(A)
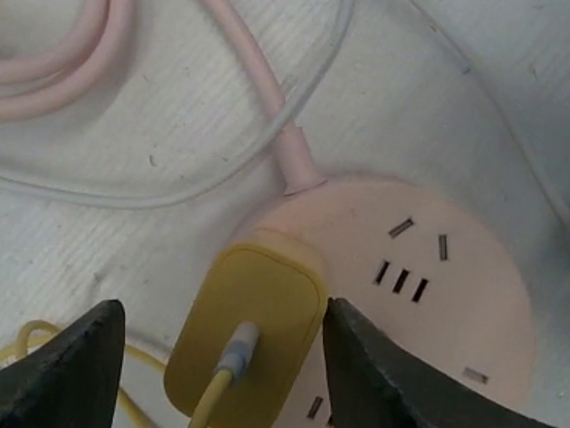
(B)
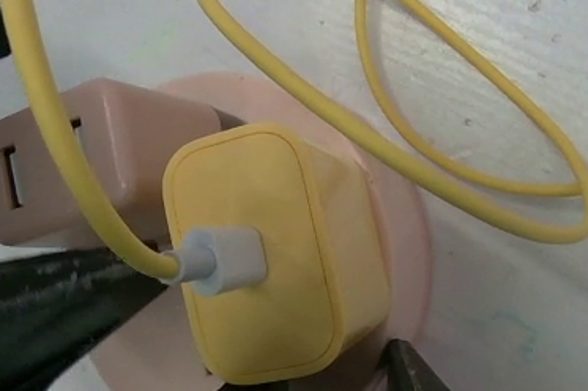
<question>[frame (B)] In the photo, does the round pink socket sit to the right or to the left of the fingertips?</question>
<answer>left</answer>
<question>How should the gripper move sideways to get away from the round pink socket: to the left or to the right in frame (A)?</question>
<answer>left</answer>
